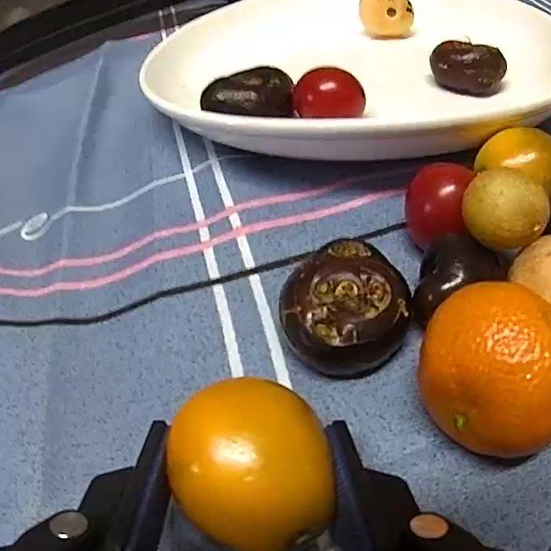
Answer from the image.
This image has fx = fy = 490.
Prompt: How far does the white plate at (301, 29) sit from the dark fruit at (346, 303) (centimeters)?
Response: about 26.6 centimeters

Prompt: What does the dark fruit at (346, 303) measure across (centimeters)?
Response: about 4.0 centimeters

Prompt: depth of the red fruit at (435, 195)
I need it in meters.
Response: about 0.152 meters

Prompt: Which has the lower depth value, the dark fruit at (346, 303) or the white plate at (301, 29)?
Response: the dark fruit

